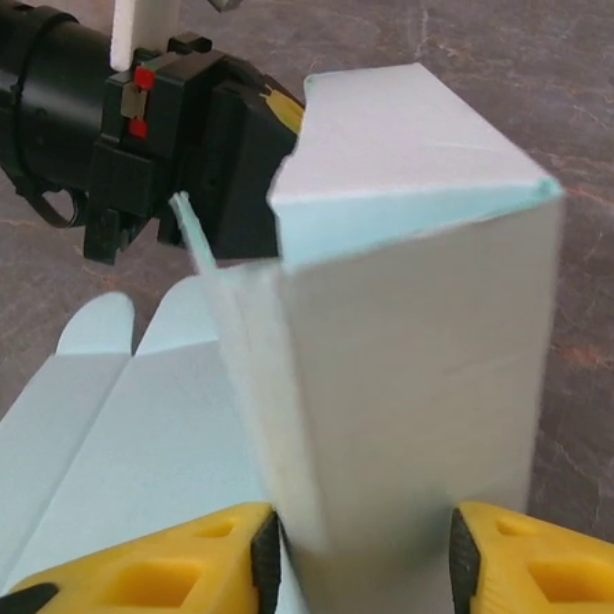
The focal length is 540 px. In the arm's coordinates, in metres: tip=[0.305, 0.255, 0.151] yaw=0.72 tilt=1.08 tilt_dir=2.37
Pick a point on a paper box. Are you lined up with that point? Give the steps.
Paper box: at (414, 344)
Going straight down, the gripper lands at: (366, 527)
Gap right in the image ~ 0.012 m
Gap up in the image ~ 0.019 m
Image right, in the arm's axes = (cos(yaw), sin(yaw)) = (cos(0.72), sin(0.72)) = (0.752, 0.659)
Image up, in the arm's axes = (-sin(yaw), cos(yaw)) = (-0.659, 0.752)
Move = gap right * image right + gap up * image up = 0.012 * (0.752, 0.659) + 0.019 * (-0.659, 0.752) = (-0.003, 0.022) m
New position = tip + move = (0.305, 0.255) + (-0.003, 0.022) = (0.302, 0.277) m
Length of the move = sqrt((-0.003)**2 + 0.022**2) = 0.022 m
Lined up (within 0.02 m)? 0.022 >= 0.02, so no
